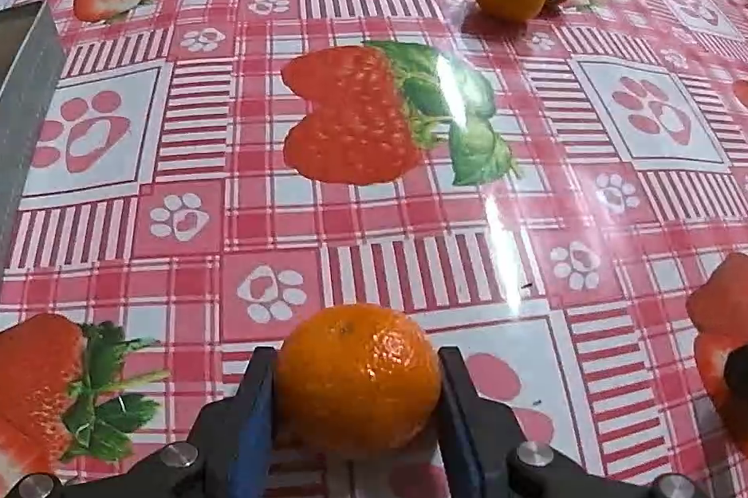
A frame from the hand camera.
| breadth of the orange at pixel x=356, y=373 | 3.7 centimetres |
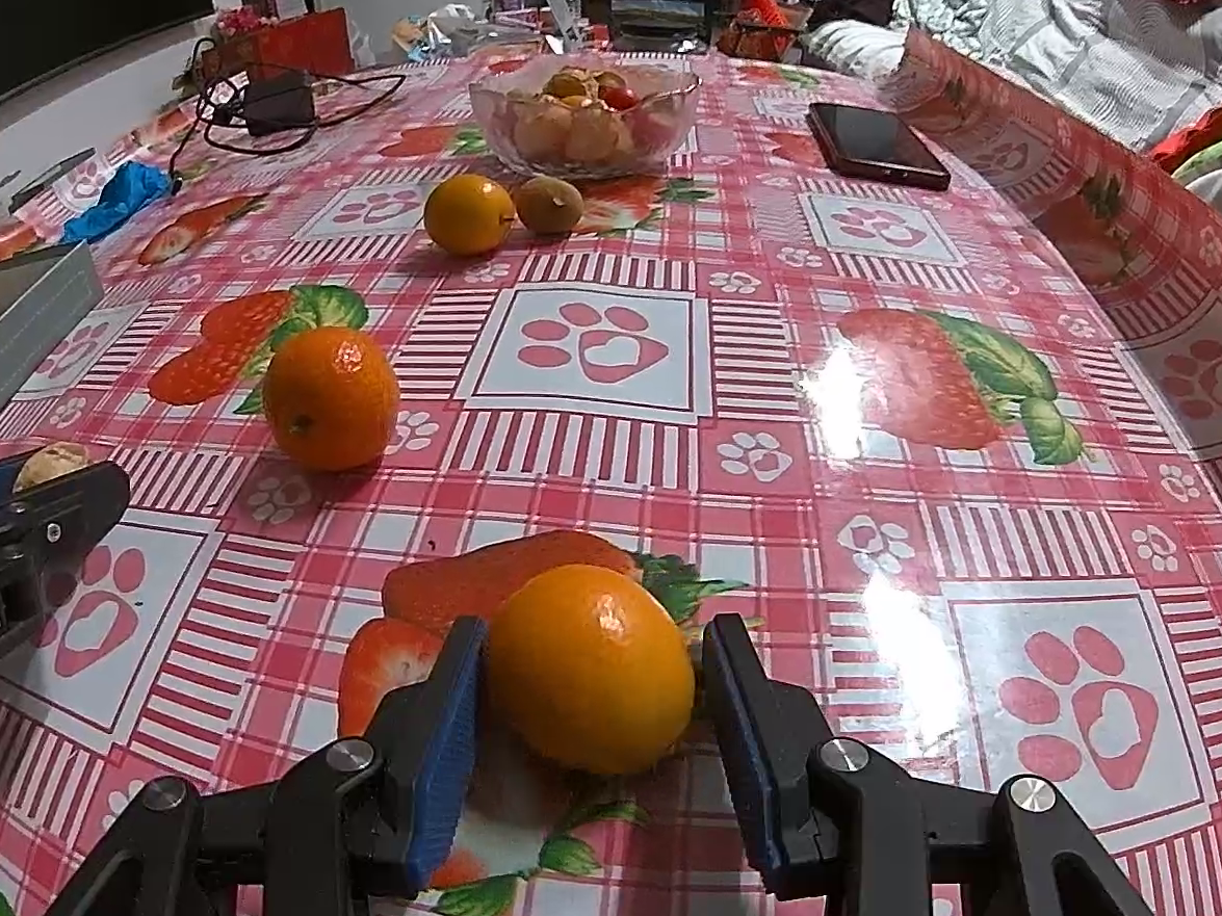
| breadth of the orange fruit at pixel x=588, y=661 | 3.8 centimetres |
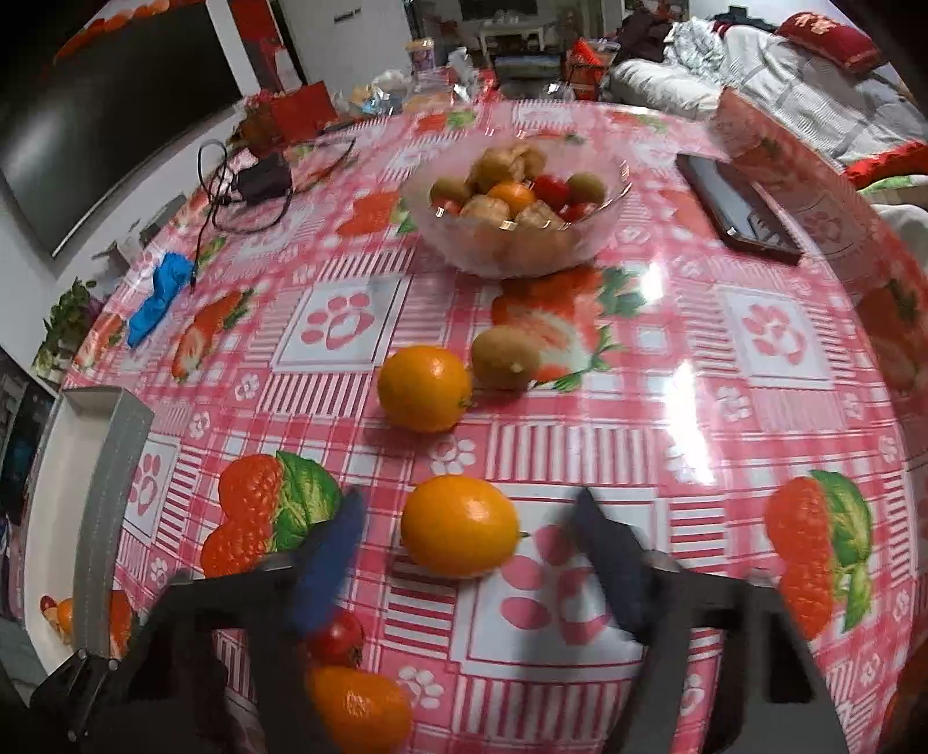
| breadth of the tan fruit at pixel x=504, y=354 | 2.7 centimetres |
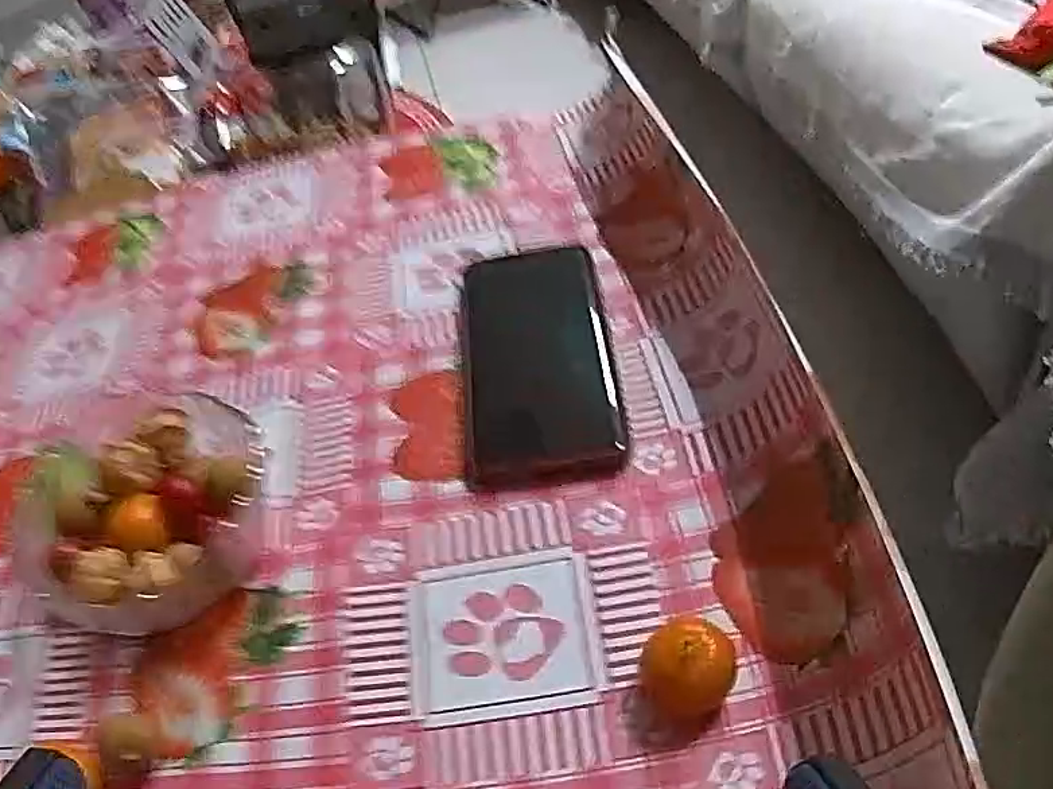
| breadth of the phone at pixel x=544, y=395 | 7.4 centimetres |
